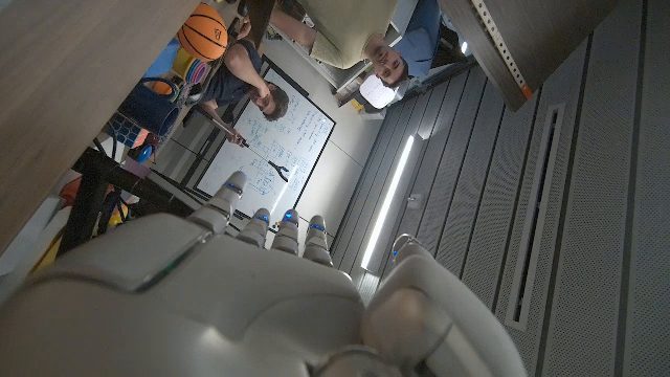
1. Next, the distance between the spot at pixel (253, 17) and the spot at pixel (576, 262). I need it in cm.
154.4
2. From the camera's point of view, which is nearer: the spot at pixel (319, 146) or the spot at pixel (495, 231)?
spot at pixel (495, 231)
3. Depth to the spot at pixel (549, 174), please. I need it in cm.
117.3
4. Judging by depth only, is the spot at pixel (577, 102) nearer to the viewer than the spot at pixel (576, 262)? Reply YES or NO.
NO
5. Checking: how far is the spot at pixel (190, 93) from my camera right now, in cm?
91.0
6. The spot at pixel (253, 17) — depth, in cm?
83.6
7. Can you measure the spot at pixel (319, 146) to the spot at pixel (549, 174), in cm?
160.9
